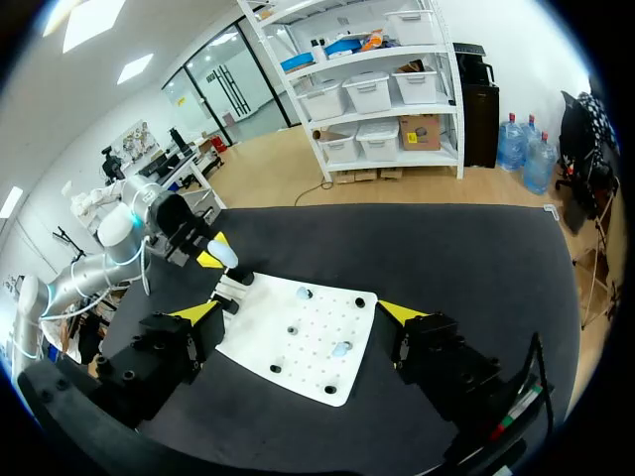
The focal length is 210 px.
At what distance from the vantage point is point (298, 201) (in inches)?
72.09

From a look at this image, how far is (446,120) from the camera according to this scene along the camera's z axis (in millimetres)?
1374

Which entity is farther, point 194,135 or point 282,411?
point 194,135

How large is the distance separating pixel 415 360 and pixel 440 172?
5.816 ft

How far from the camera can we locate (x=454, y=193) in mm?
1202

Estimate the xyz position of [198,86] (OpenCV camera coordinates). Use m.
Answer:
(-2.169, -2.962, 3.128)

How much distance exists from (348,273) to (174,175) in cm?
179.0

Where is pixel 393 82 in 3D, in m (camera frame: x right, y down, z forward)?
(0.637, -1.074, 1.135)

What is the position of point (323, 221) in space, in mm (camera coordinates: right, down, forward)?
(37, -19, 407)

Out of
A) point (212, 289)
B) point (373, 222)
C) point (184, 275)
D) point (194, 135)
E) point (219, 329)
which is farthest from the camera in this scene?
point (194, 135)

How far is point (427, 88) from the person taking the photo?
3.061ft

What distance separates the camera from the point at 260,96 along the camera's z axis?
3162mm

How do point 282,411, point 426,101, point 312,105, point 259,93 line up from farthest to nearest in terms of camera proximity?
1. point 259,93
2. point 312,105
3. point 426,101
4. point 282,411

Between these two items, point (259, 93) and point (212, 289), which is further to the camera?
point (259, 93)

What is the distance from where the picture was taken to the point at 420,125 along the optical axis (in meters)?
1.234

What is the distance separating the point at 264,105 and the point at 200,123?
1702mm

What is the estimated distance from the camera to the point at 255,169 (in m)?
2.725

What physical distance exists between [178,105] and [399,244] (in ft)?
17.531

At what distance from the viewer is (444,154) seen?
1.275 m

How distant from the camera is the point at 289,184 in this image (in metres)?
2.083

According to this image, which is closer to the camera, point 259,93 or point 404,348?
point 404,348

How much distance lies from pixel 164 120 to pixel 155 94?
2.441ft

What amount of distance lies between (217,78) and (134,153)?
7.133 ft
